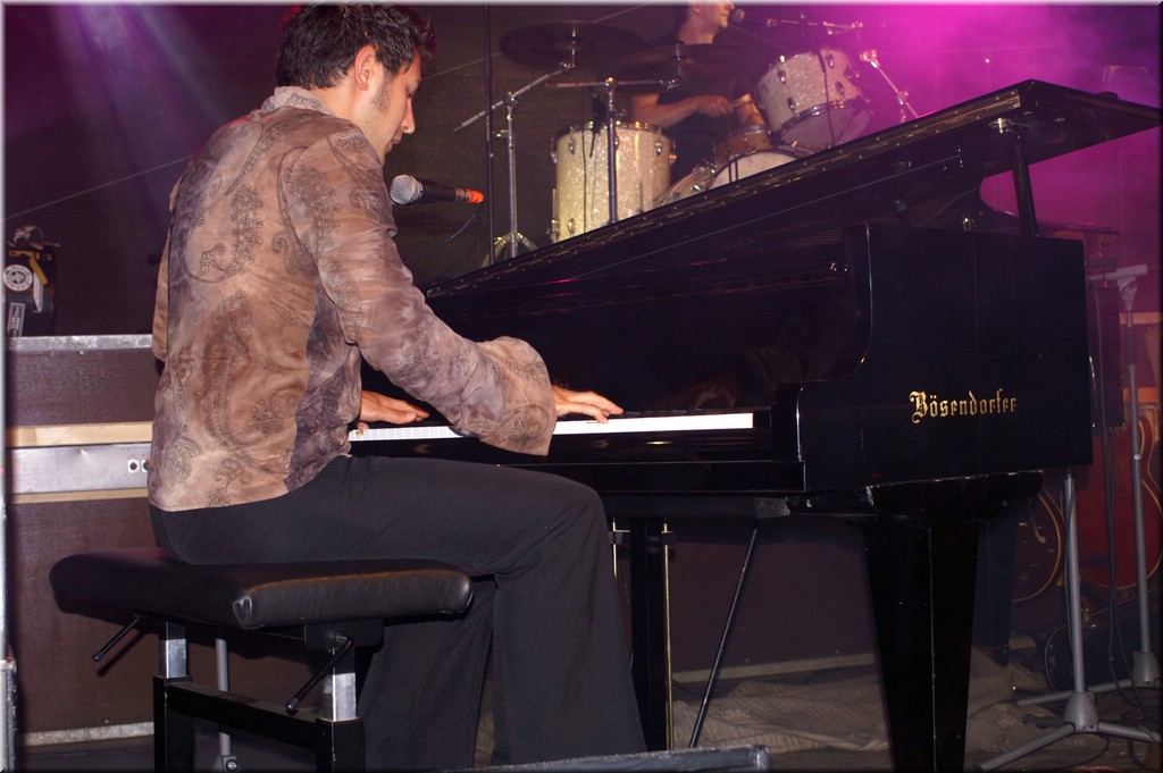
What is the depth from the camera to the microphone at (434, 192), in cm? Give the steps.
Opposite edges: (389, 195), (483, 193)
Real size across the line of sight ≈ 15.5 cm
Apparent size = √((483 - 389)² + (195 - 193)²) = 94 px
Focal length ≈ 1670 px
Depth = focal length · real size / apparent size = 1670 · 15.5 / 94 = 275.4 cm
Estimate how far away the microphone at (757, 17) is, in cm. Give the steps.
Opposite edges: (729, 15), (780, 19)
Real size across the line of sight ≈ 17.6 cm
Apparent size = √((780 - 729)² + (19 - 15)²) = 51 px
Depth = focal length · real size / apparent size = 1670 · 17.6 / 51 = 576.3 cm
